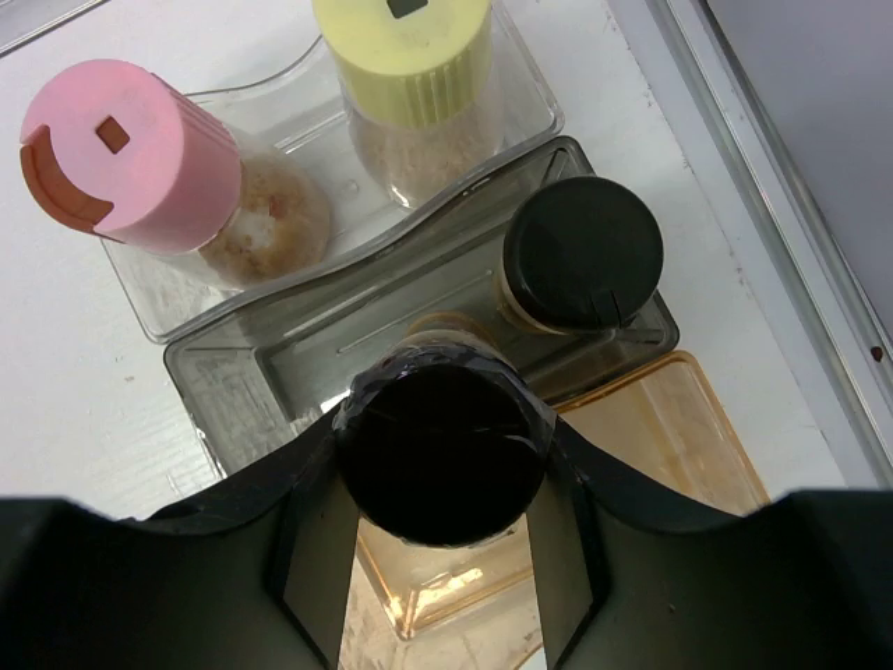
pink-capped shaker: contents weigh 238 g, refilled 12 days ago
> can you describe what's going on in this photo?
a gripper with dark fingers is holding a black-topped container above some see-through plastic trays on a white surface. a pink-capped shaker and a pale yellow-capped one sit in the clear tray, and another black-capped jar is in the grey tray. there's also an amber tray partly hidden behind the gripper.
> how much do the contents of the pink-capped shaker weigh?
the contents weigh 238 g.
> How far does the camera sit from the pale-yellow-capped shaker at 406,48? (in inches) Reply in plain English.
The pale-yellow-capped shaker at 406,48 sits about 5.4 inches away.
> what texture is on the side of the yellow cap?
raised vertical ridges
